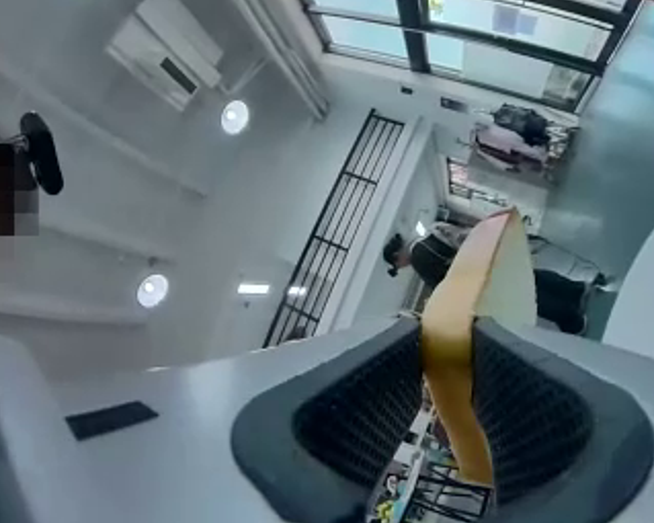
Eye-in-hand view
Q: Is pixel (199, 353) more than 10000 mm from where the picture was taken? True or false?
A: False.
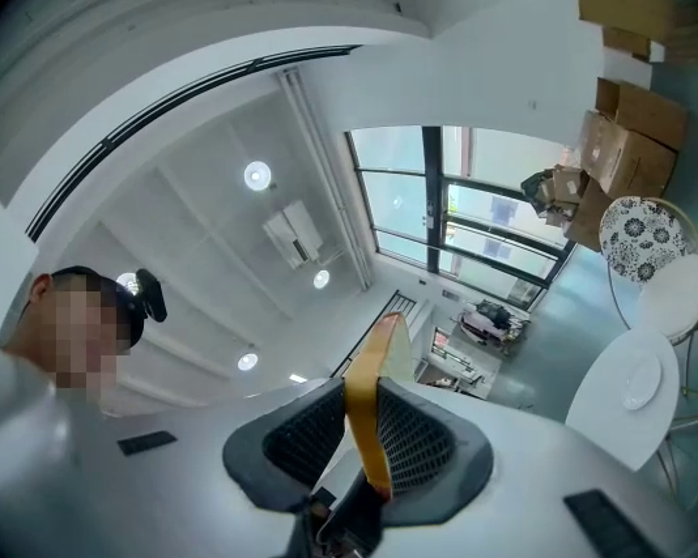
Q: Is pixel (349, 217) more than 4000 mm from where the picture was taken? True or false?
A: True.
